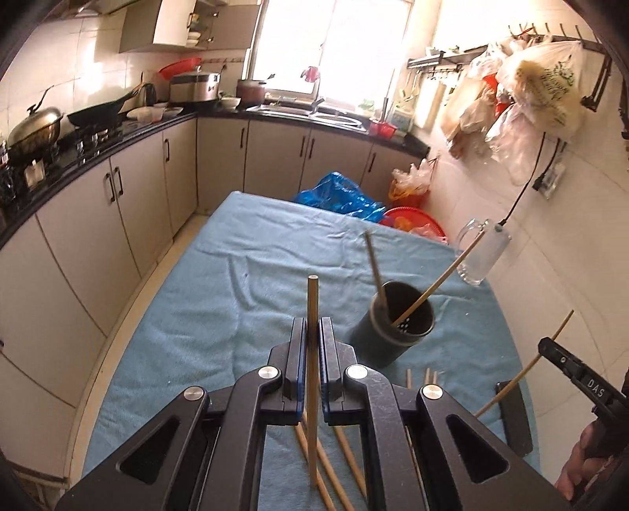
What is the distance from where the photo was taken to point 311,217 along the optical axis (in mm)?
552

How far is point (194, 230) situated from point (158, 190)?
0.49 m

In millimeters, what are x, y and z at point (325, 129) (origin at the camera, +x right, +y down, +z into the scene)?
(73, -752, 1229)

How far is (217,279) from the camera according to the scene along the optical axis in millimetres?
362

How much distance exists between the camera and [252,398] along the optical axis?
62mm

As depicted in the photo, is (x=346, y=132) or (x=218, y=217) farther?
(x=346, y=132)

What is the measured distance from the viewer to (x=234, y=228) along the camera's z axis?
464mm

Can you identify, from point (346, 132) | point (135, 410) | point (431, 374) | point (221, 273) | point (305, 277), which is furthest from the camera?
point (346, 132)

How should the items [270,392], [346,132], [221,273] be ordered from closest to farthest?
[270,392] < [221,273] < [346,132]

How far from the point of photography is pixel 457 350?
349mm

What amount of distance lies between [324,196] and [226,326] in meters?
0.74

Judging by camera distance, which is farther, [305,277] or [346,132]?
[346,132]

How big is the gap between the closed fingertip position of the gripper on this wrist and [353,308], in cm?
26.0

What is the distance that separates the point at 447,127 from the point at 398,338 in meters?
1.06

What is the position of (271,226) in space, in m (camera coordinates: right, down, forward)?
(-0.085, -0.075, 0.495)

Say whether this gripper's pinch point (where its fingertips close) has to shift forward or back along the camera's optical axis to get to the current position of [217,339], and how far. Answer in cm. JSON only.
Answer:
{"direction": "forward", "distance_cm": 15.7}

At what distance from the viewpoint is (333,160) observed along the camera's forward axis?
1.34 metres

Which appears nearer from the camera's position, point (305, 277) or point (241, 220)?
point (305, 277)

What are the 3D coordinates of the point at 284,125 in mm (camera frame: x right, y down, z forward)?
(-165, -782, 1223)

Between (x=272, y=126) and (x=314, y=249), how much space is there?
43.24 inches

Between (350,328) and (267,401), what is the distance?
0.30 meters

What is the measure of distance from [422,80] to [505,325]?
167.3cm

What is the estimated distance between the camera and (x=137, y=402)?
0.621 feet

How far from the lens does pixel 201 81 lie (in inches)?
40.02

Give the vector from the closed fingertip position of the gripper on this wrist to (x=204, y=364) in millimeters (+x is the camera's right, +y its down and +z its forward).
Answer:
(-133, 91, 127)

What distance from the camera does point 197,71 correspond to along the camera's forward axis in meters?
1.00

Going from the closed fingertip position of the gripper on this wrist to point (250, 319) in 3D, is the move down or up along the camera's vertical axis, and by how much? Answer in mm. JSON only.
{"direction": "down", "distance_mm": 45}
